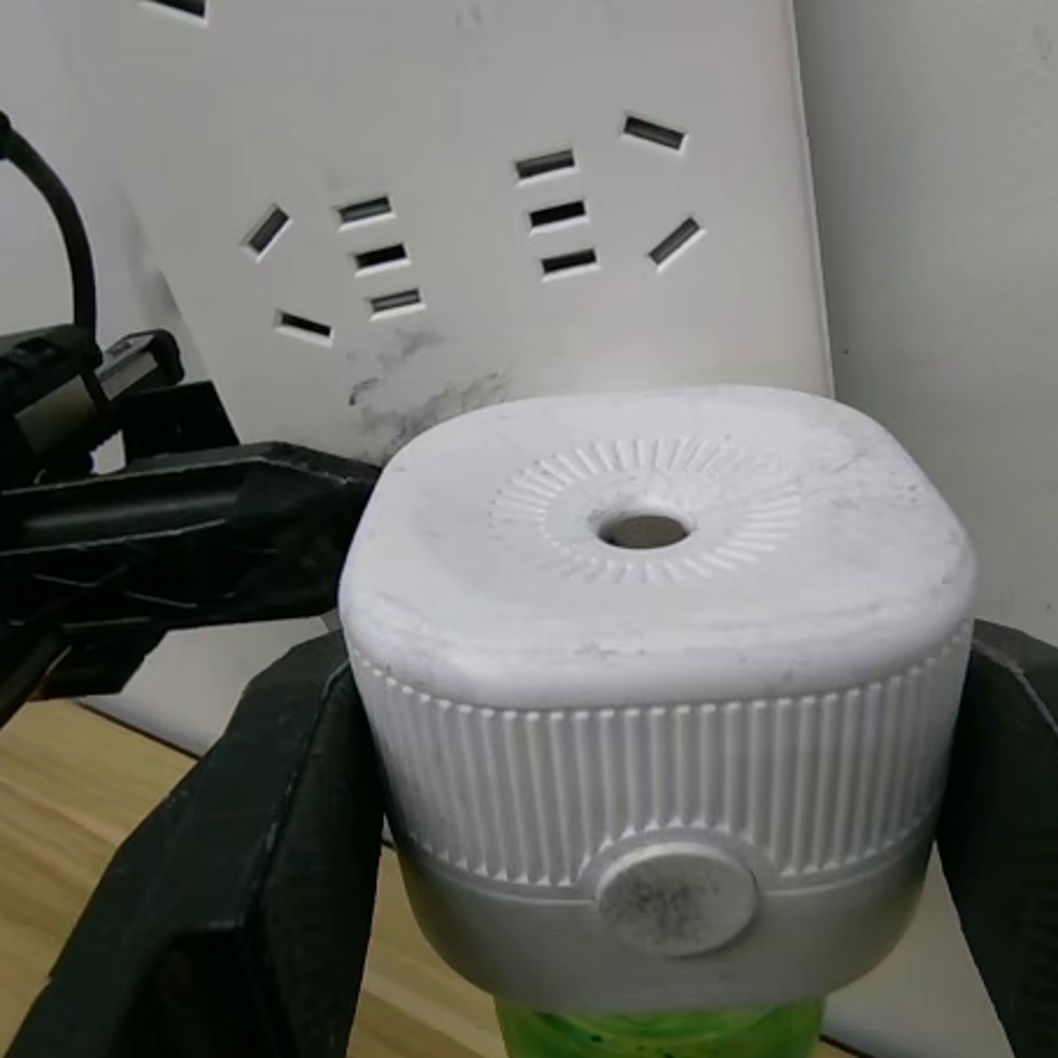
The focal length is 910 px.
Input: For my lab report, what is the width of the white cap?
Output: About 49 mm.
